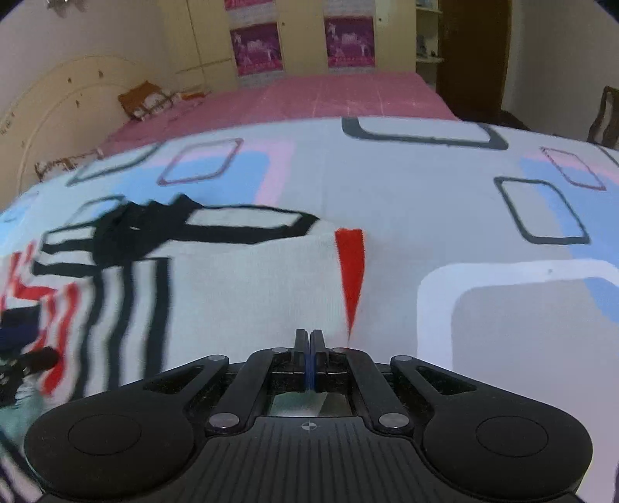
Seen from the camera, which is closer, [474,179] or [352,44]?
[474,179]

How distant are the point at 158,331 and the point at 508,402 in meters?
0.215

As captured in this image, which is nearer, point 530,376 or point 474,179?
point 530,376

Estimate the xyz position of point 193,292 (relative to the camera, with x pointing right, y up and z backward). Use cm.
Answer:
(-9.2, -2.0, -21.2)

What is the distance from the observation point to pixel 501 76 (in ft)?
6.828

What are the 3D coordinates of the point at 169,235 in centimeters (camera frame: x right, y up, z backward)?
(-14.4, 3.3, -26.7)

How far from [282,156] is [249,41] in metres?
2.316

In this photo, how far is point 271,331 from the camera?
0.182 metres

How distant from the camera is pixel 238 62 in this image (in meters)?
1.955

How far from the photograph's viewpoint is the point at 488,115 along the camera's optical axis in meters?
2.306

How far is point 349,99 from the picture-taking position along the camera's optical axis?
119.5 cm

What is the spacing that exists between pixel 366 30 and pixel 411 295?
2501 millimetres

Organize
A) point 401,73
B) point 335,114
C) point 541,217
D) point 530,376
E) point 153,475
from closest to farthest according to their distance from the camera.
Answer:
1. point 153,475
2. point 530,376
3. point 541,217
4. point 335,114
5. point 401,73

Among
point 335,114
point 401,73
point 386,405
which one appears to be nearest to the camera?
point 386,405

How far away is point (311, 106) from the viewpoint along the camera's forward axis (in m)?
1.176

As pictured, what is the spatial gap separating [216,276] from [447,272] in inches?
7.22

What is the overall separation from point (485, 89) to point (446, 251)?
10.799 ft

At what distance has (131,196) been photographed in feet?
1.143

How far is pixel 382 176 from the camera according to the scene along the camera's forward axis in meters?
0.305

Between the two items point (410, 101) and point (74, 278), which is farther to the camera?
point (410, 101)

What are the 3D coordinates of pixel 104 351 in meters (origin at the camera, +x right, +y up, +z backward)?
(-0.170, -0.069, -0.184)

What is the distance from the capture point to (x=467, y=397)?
0.198 feet

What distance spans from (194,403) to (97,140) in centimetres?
189.7
